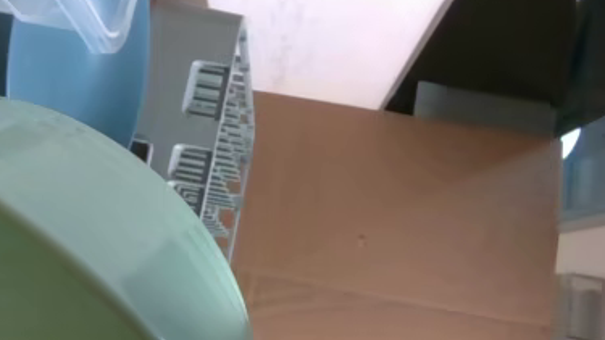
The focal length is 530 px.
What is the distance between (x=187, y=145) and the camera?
54.8 cm

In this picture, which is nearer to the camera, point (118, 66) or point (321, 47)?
point (118, 66)

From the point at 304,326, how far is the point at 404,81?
1.798ft

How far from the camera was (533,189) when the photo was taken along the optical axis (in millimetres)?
1205

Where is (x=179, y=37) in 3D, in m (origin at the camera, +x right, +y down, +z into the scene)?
(-0.137, -0.146, 0.573)

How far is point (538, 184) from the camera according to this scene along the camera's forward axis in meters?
1.21

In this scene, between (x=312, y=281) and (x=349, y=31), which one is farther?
(x=312, y=281)

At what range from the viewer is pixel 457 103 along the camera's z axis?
125.8 centimetres

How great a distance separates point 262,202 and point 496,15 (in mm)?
612

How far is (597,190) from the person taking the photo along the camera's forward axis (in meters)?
2.62

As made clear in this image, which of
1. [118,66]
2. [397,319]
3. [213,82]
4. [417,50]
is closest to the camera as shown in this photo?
[118,66]

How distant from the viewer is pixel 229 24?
1.906ft

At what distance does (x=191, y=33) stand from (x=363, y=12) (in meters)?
0.36

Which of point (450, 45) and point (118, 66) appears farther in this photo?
point (450, 45)

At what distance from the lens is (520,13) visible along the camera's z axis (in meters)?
1.10

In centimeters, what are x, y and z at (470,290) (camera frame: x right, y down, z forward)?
(35.0, 25.7, 114.1)

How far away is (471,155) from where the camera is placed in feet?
3.98

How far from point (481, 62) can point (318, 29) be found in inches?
17.27

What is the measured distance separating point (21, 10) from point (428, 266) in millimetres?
1070

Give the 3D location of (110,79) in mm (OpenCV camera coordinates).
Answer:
(-151, -71, 398)

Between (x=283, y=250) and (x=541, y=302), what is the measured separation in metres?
0.55

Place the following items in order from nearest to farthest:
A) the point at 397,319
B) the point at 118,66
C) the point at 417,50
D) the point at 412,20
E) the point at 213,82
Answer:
1. the point at 118,66
2. the point at 213,82
3. the point at 412,20
4. the point at 417,50
5. the point at 397,319

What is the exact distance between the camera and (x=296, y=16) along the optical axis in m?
0.88
